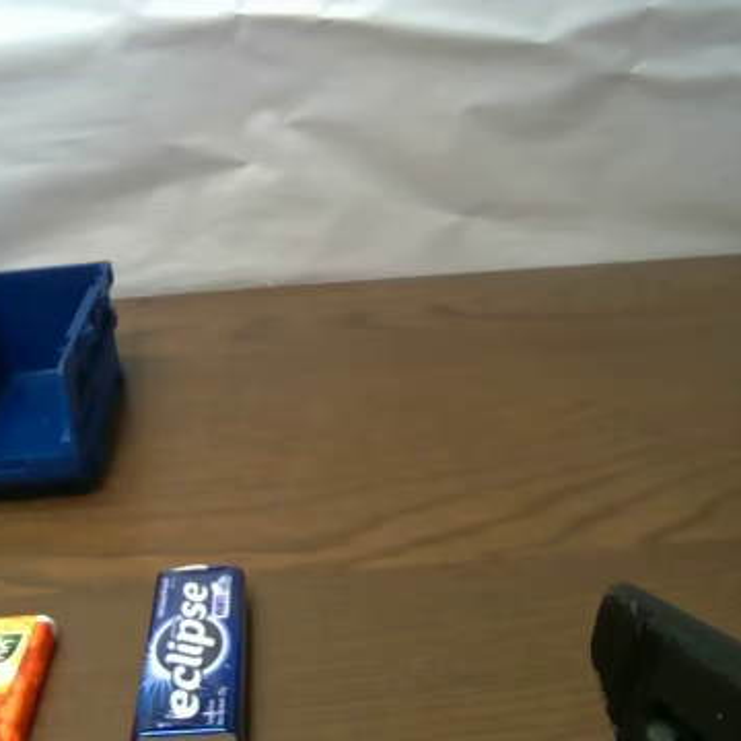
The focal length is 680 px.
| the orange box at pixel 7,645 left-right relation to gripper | Left |
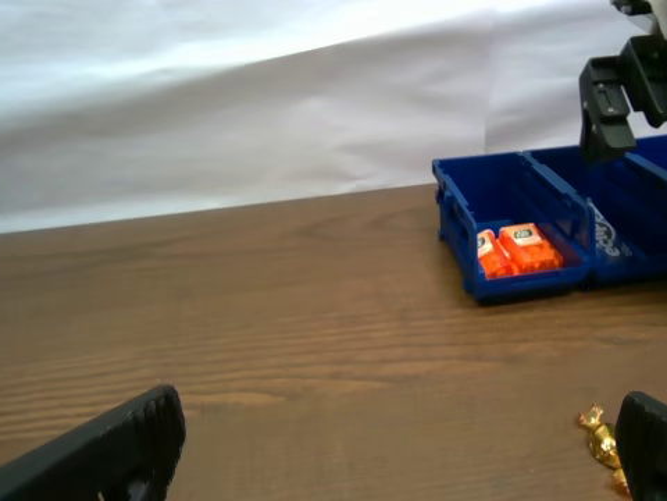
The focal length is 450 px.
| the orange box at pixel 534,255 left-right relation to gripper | Right |
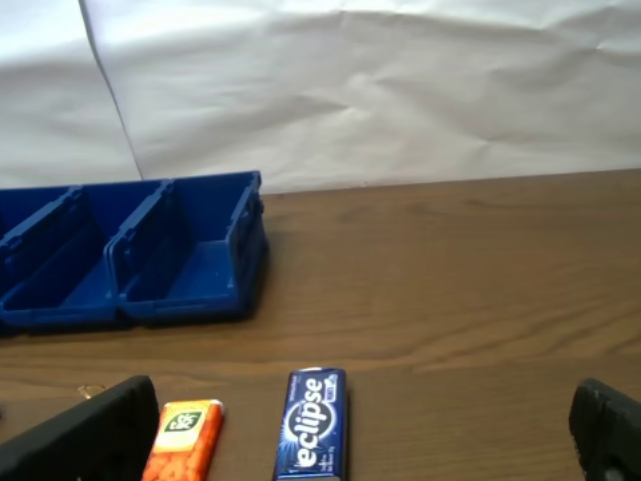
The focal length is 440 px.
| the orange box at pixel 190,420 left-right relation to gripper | Left |
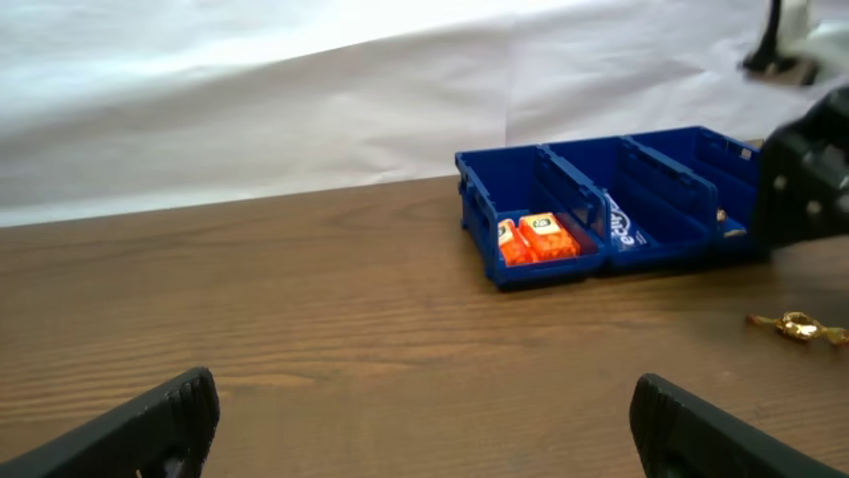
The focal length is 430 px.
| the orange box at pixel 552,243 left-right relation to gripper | Right |
